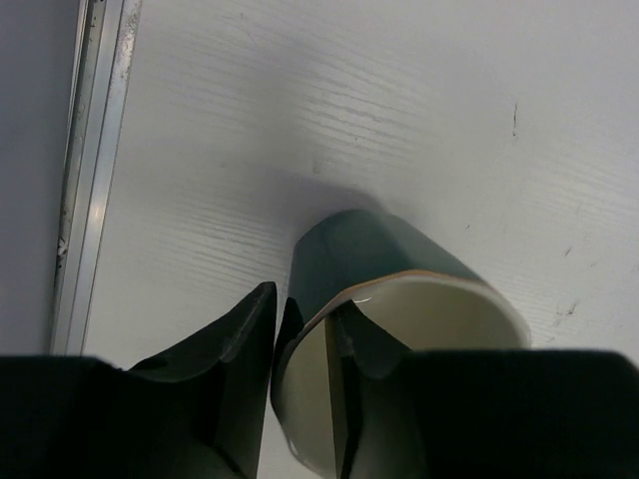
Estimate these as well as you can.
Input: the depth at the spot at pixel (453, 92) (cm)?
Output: 19.7
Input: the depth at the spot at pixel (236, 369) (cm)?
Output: 7.7
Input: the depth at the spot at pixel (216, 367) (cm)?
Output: 6.8
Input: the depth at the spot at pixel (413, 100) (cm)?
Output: 19.7
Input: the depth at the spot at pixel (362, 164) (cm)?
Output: 20.7
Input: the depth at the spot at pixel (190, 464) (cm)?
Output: 6.0
